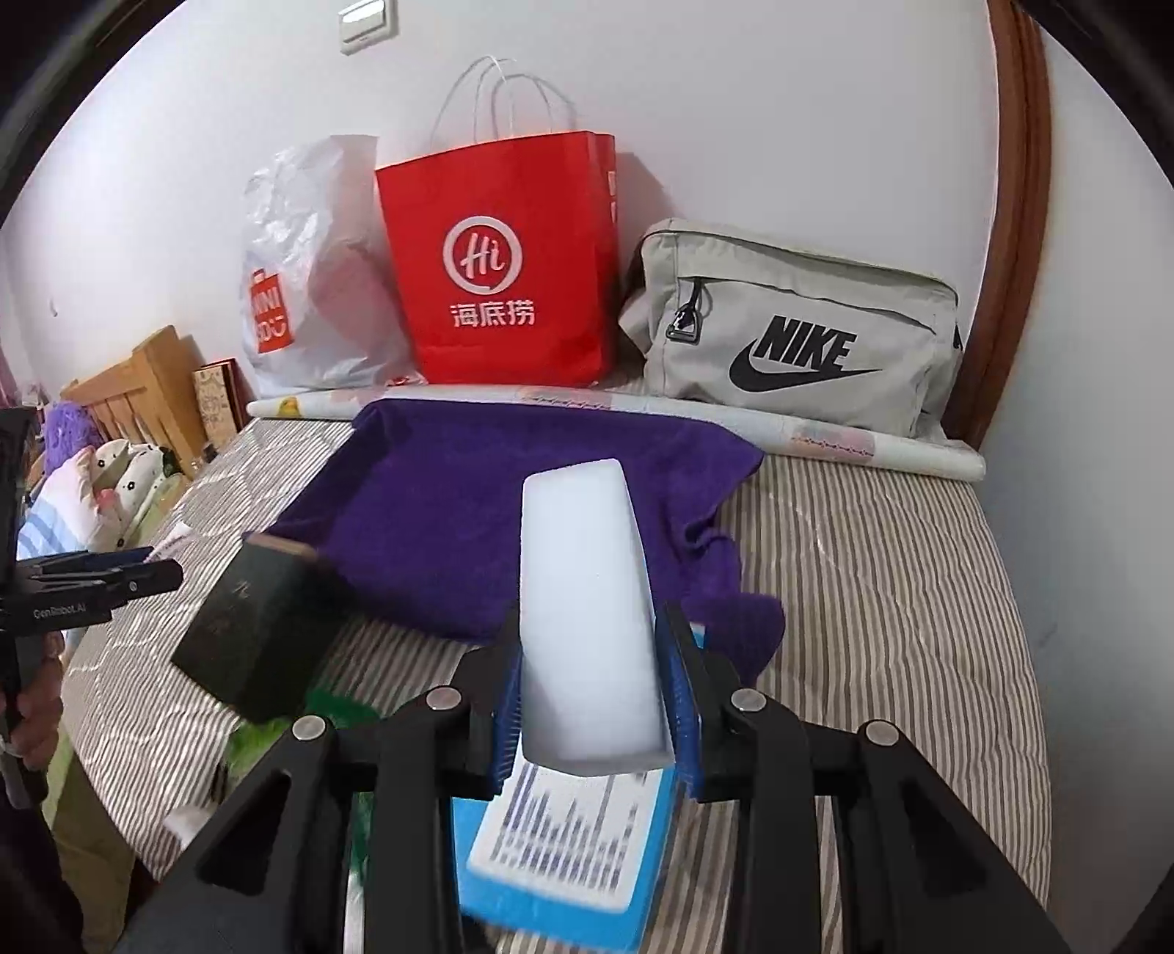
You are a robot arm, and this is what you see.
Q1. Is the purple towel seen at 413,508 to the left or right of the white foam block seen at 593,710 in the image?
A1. left

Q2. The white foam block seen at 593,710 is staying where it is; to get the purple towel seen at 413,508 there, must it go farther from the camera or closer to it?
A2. closer

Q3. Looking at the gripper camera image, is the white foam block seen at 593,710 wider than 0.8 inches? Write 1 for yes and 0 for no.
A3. 1

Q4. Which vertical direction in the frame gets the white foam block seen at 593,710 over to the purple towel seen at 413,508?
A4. up

